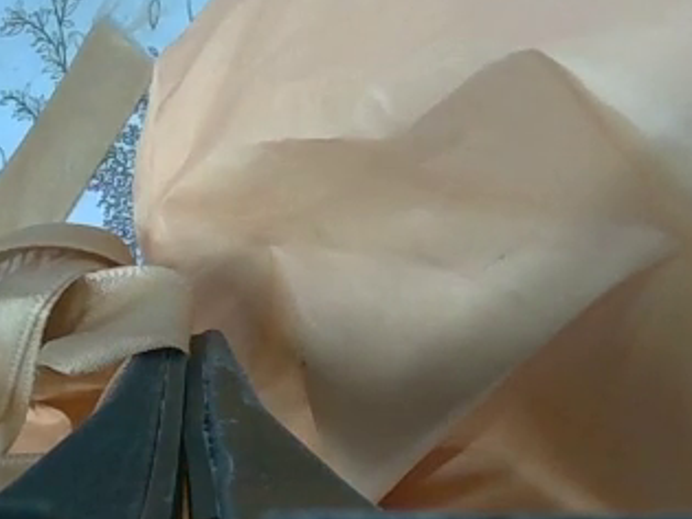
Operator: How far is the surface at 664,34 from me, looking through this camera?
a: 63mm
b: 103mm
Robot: b
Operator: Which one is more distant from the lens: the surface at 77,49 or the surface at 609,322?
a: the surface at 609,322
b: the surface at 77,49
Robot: b
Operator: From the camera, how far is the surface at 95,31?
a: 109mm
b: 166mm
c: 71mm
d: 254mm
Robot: d
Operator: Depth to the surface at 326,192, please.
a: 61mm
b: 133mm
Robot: b
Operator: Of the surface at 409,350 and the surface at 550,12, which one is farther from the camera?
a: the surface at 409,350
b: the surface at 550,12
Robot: a
